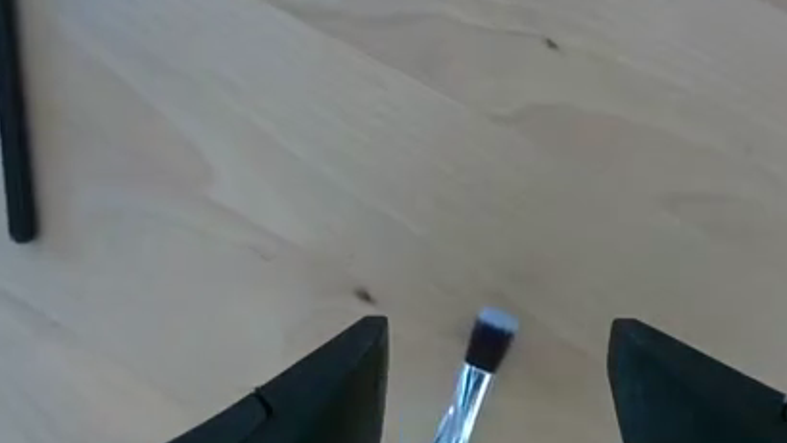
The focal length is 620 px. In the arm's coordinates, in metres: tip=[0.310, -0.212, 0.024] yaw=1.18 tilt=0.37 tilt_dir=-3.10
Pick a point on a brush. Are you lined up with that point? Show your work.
Brush: pixel (496, 326)
Spot straight below the gripper: (506, 319)
Error right in the picture ≈ -0.002 m
Error up in the picture ≈ -0.002 m
Picture right, in the arm's axes = (cos(yaw), sin(yaw)) = (cos(1.18), sin(1.18)) = (0.381, 0.925)
Picture up, in the arm's axes = (-sin(yaw), cos(yaw)) = (-0.925, 0.381)
Move = error right · picture right + error up · picture up = -0.002 · (0.381, 0.925) + (-0.002) · (-0.925, 0.381) = (0.001, -0.003) m
Target = tip + move = (0.310, -0.212) + (0.001, -0.003) = (0.311, -0.215) m
Distance to move = √(0.001² + (-0.003)²) = 0.003 m
Lined up (within 0.02 m)? 0.003 < 0.02, so yes
